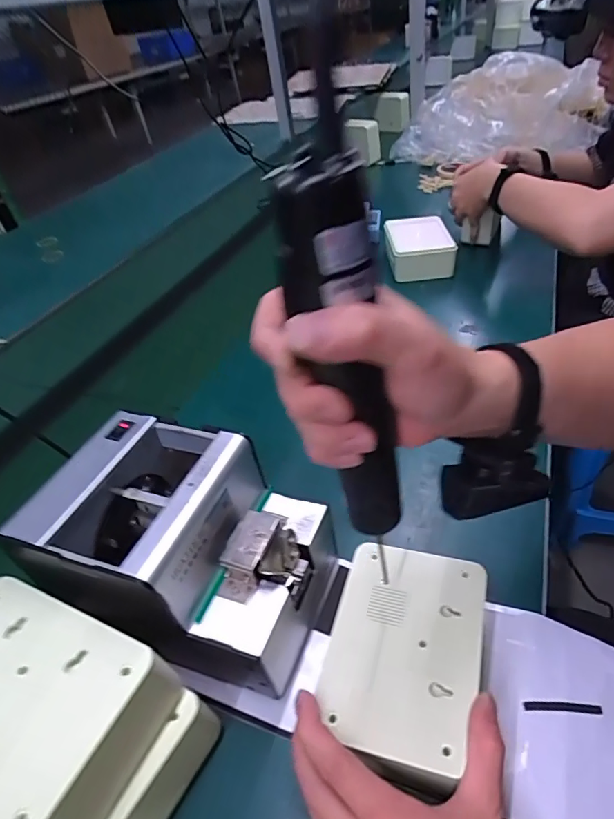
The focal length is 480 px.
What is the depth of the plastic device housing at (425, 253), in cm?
84.7
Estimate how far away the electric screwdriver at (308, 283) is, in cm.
24.2
